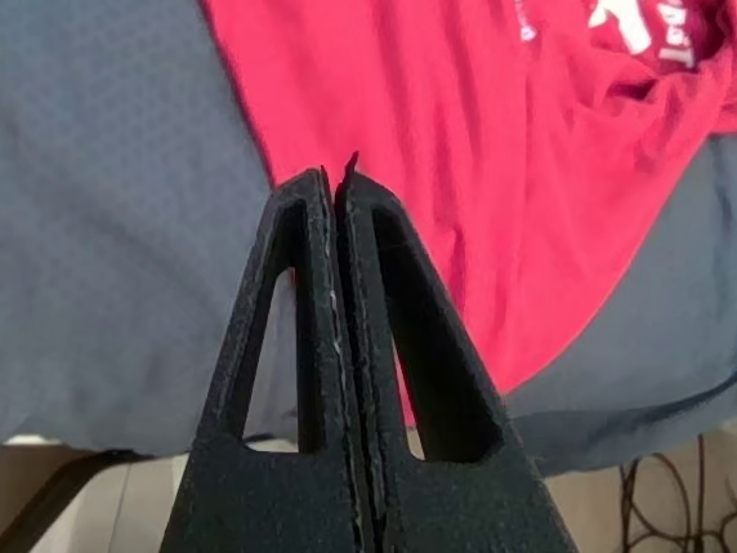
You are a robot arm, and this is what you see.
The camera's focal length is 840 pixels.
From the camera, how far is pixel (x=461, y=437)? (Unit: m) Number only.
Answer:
0.093
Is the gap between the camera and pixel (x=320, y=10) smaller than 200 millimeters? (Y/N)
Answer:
N
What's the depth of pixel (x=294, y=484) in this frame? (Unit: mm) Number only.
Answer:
80
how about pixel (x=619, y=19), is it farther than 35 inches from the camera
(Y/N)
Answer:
N
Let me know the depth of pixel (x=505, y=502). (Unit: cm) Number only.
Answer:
8.2
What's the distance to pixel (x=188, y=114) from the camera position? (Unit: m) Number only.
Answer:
0.334
